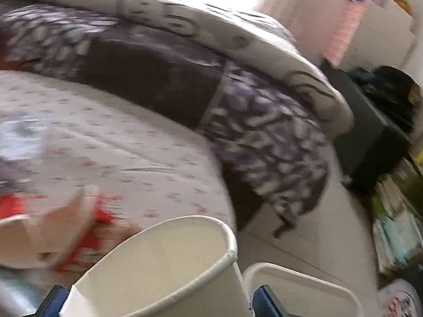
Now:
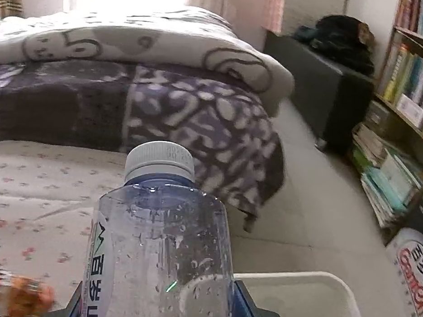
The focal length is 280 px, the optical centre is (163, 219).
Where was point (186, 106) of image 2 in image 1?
[268, 113]
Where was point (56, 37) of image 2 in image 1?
[157, 5]
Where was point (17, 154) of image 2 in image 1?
[101, 102]
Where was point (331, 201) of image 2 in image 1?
[343, 234]
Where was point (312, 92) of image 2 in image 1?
[353, 131]
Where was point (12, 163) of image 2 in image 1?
[96, 109]
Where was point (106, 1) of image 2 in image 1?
out of view
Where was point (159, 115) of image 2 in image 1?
[243, 112]
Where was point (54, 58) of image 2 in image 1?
[148, 23]
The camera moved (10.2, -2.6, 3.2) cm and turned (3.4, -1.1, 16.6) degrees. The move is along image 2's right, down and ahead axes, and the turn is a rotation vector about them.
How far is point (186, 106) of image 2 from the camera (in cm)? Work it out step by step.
Match in image 1: (268, 113)
Lens distortion: too large to triangulate
Depth ≈ 43.3 cm
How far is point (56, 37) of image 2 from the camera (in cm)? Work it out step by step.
Match in image 1: (157, 5)
Lens distortion: too large to triangulate
Depth ≈ 50.7 cm
